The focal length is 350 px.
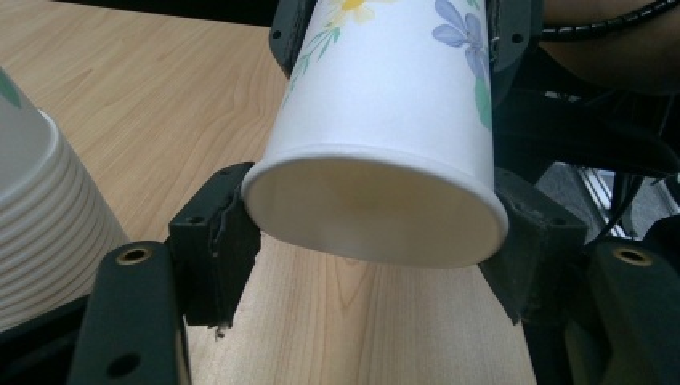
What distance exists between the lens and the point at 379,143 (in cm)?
5.9

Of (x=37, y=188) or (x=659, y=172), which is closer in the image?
(x=37, y=188)

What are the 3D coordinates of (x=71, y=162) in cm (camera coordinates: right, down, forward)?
(-10.4, -1.2, 13.4)

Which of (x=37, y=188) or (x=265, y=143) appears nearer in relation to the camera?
(x=37, y=188)

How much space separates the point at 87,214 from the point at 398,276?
0.528 ft

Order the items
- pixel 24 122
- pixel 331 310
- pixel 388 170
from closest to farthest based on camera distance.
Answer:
pixel 388 170, pixel 24 122, pixel 331 310

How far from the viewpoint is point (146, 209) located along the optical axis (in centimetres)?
23.2

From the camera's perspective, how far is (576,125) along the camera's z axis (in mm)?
371

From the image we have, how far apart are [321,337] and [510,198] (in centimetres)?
13.9

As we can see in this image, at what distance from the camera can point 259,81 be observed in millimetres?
356

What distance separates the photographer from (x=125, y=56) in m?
0.371

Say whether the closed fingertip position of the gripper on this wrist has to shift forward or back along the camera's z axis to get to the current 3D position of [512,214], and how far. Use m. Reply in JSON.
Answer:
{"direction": "back", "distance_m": 0.038}

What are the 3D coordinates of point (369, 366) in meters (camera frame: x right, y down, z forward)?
(0.015, 0.088, 0.175)

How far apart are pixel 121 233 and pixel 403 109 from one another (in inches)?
6.58

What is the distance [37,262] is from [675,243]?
0.404 metres

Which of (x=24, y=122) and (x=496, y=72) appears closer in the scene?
(x=496, y=72)

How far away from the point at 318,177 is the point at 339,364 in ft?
0.462

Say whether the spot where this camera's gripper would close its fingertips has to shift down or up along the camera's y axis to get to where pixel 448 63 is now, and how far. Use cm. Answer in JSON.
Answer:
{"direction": "up", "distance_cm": 2.8}

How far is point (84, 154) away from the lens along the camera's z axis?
0.865 ft

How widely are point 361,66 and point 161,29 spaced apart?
0.454m

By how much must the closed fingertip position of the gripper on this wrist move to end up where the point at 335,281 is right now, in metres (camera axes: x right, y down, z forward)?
(-0.012, 0.050, 0.094)

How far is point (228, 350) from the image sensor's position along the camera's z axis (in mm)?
175

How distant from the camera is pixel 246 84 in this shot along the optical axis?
351mm

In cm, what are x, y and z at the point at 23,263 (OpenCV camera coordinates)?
(-11.0, 2.5, 12.0)

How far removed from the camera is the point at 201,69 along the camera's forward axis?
364 mm

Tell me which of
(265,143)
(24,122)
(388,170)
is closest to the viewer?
(388,170)

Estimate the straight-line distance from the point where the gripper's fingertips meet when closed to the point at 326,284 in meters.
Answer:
0.107
